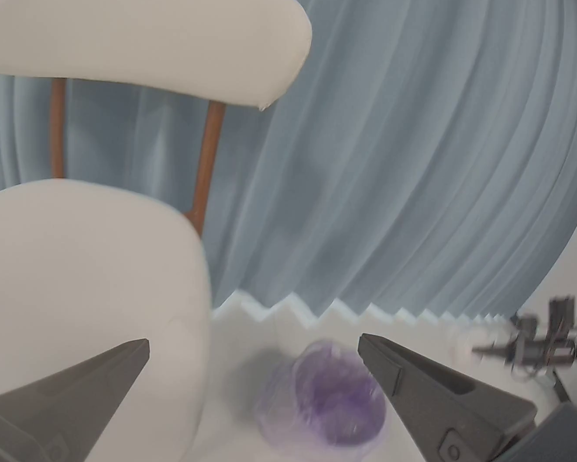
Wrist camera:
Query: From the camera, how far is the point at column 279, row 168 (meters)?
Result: 0.519 m
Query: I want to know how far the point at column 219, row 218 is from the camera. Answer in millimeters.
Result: 511 mm
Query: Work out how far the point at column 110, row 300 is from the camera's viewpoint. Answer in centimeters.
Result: 16.2 cm
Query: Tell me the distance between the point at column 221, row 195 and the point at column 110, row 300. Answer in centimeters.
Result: 34.4 cm
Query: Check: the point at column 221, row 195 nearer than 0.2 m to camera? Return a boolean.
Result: false
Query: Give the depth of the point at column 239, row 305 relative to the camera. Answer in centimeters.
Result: 74.2 cm
